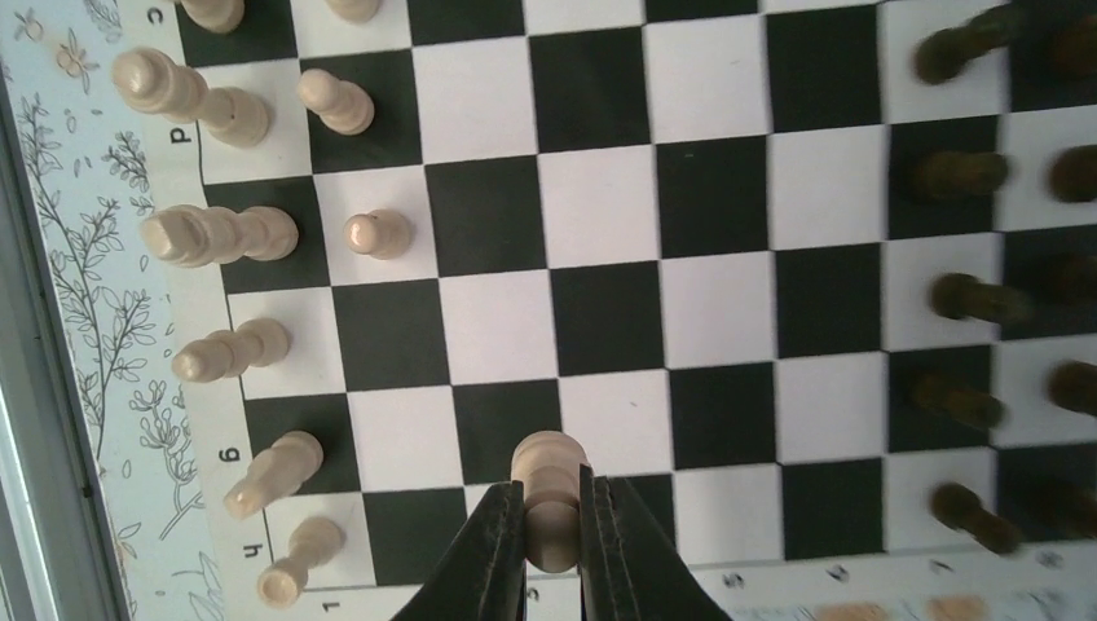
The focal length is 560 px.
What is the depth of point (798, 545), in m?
0.20
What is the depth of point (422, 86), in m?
0.18
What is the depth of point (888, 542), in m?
0.20
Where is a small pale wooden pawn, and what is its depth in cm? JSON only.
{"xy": [333, 97], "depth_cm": 15.5}
